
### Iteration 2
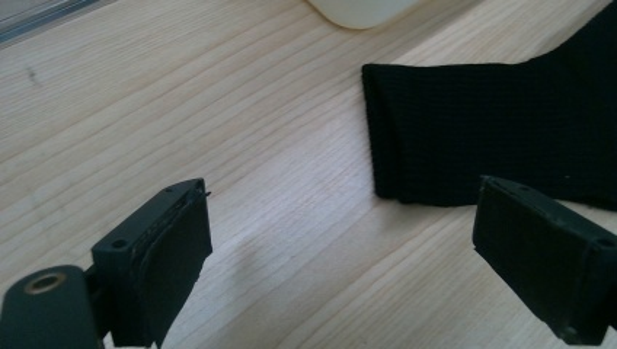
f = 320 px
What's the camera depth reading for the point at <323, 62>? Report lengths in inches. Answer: 6.9
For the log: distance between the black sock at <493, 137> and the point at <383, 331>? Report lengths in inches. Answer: 4.2
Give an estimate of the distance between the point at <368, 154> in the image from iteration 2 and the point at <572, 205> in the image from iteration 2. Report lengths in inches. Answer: 3.8

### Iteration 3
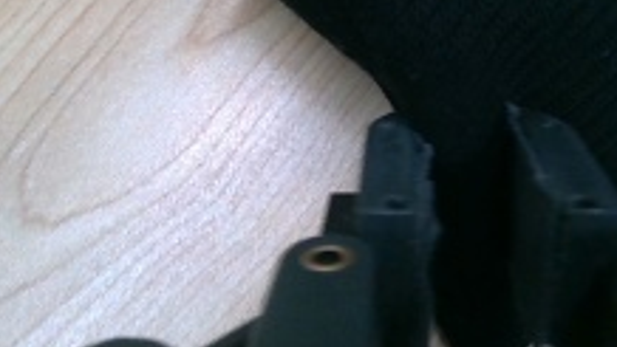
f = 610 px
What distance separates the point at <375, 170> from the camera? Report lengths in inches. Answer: 3.1
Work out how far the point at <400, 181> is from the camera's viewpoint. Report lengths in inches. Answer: 3.0
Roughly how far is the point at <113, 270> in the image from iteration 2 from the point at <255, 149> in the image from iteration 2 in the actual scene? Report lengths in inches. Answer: 3.9
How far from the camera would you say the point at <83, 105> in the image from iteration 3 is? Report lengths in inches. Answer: 4.6

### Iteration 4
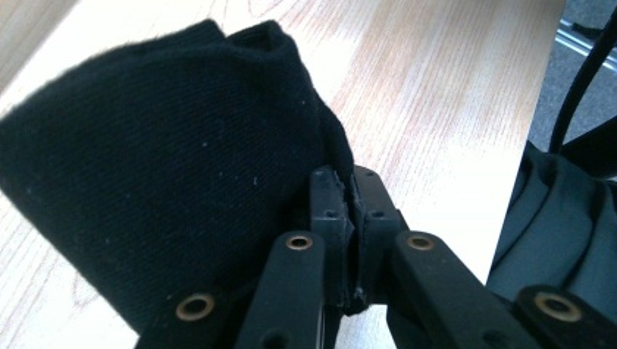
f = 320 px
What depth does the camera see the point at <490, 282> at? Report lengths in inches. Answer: 7.4

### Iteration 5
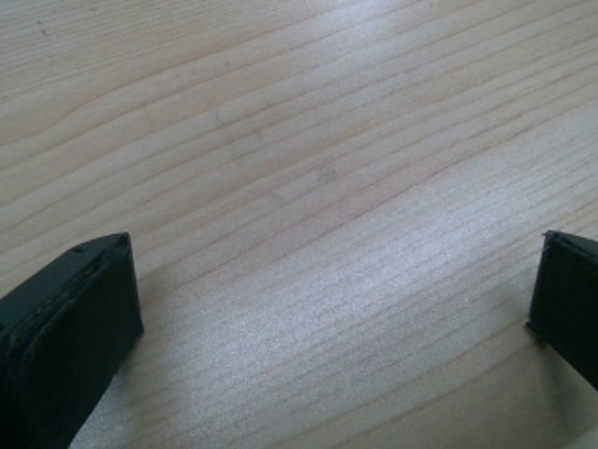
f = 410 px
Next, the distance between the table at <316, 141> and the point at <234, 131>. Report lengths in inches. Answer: 1.0
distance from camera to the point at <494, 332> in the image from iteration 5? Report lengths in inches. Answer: 3.8
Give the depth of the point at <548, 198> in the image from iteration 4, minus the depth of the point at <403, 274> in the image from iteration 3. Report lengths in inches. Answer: 5.3
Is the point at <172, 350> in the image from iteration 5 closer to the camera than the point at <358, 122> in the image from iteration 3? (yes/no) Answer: Yes.
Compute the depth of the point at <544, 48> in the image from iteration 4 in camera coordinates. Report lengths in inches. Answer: 6.1
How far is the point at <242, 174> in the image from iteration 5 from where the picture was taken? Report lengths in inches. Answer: 4.6
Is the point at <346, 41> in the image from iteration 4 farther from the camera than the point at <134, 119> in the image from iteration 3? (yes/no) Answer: Yes.
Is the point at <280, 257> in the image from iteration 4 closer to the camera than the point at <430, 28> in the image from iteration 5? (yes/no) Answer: Yes.
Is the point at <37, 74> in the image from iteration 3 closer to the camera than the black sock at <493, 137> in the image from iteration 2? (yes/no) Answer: Yes.
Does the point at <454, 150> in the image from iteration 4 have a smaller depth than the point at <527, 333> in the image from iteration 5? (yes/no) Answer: No.
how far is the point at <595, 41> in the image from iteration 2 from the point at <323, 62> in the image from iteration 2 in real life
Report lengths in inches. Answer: 6.2
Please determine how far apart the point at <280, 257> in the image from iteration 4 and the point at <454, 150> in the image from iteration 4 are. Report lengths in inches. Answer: 3.9
